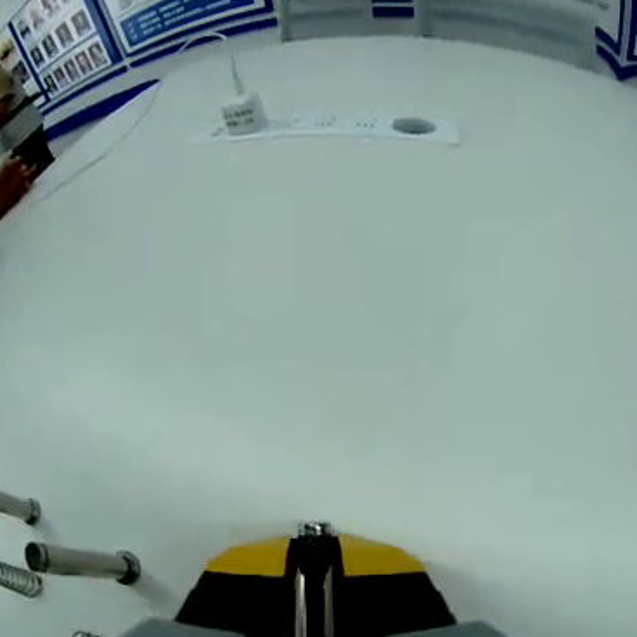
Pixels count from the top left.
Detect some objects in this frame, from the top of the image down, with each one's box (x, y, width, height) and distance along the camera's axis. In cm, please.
white charger plug: [222, 92, 45, 45], 29.4 cm
white power strip: [196, 113, 264, 32], 29.2 cm

